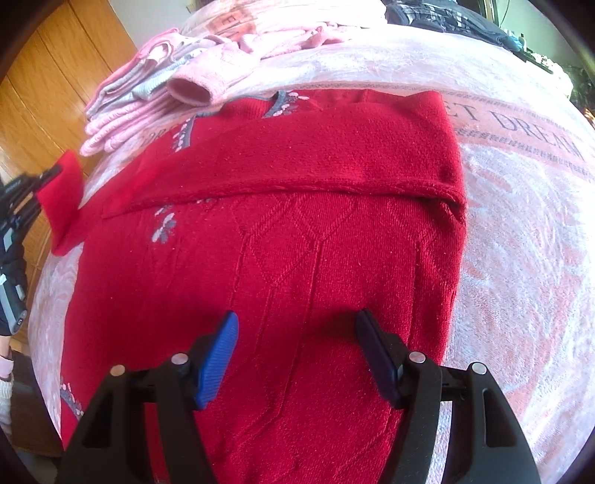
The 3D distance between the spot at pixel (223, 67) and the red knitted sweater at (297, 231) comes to 39.5 centimeters.
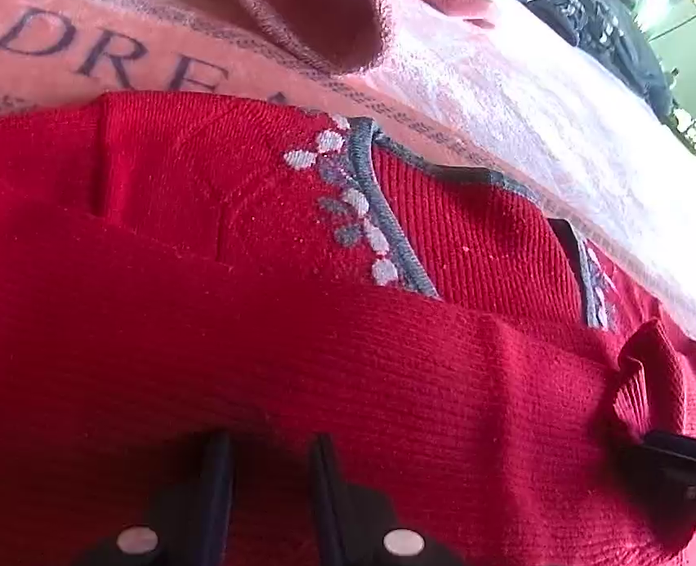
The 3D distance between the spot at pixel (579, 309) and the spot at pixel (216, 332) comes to 19.1 centimeters.
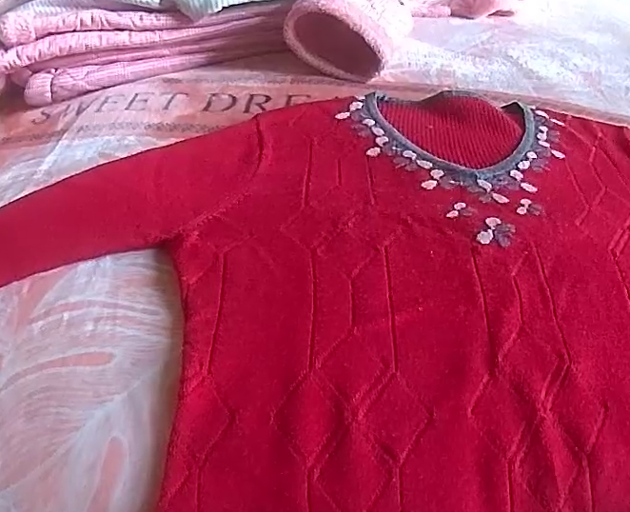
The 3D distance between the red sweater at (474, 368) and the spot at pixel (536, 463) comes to 6.6 centimeters.
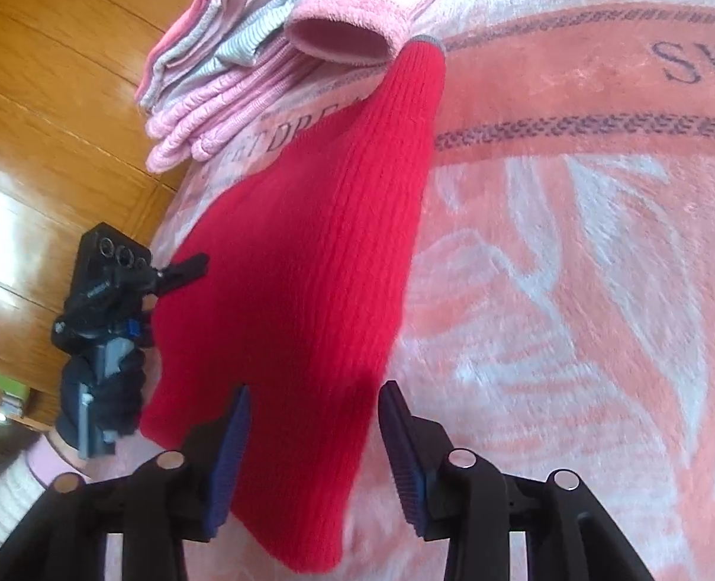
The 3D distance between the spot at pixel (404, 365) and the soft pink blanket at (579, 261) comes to 8.1 centimeters.
